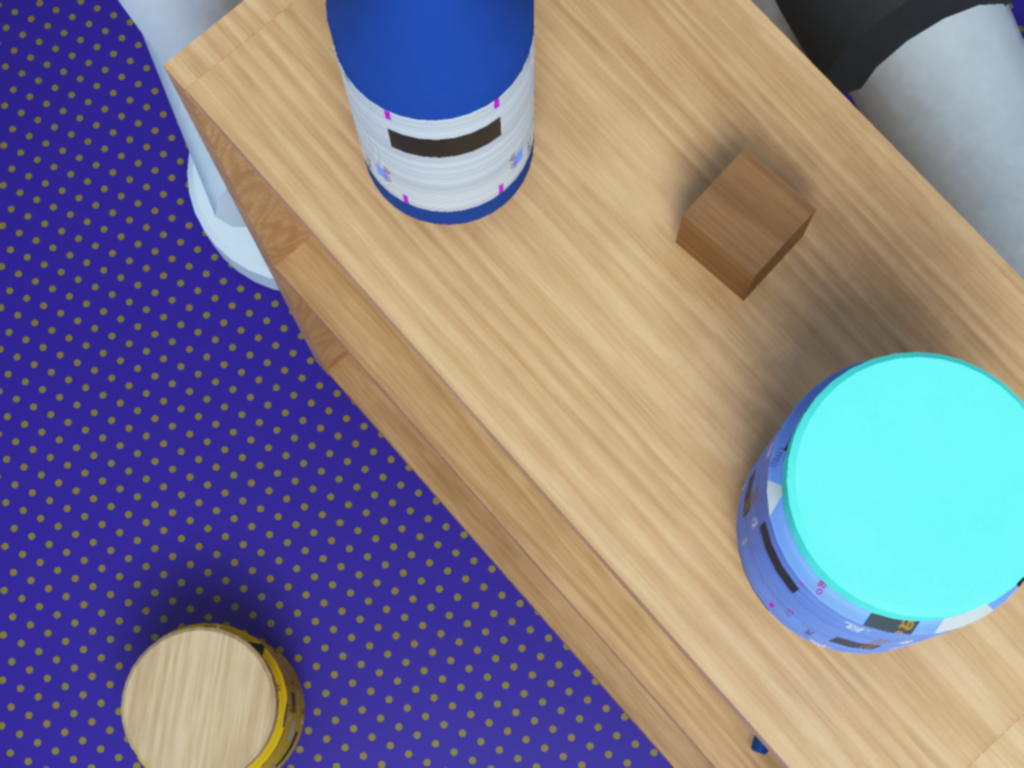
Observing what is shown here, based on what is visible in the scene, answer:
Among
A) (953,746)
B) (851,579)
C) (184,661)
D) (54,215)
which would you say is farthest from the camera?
(54,215)

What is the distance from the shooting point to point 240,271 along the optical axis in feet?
3.56

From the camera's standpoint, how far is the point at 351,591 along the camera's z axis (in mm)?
1050

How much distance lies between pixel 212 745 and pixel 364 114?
0.49 m

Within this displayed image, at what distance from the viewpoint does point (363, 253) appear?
0.62 metres

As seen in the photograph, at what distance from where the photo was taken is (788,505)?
493mm

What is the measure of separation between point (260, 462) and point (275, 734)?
18.4cm

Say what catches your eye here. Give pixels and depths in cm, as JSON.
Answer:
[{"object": "cube", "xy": [744, 224], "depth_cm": 58.4}]

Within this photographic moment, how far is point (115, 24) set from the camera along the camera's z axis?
3.703ft

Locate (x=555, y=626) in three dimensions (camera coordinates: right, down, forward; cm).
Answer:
(2.5, 14.0, 103.3)

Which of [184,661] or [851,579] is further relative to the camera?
[184,661]

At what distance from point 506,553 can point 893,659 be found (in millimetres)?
475

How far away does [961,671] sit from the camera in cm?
58.3

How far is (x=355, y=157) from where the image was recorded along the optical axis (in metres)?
0.62

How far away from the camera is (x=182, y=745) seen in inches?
36.72

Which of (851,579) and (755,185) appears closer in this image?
(851,579)

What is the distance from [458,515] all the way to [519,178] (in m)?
0.46

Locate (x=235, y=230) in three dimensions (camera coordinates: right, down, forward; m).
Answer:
(-0.164, -0.091, 1.062)
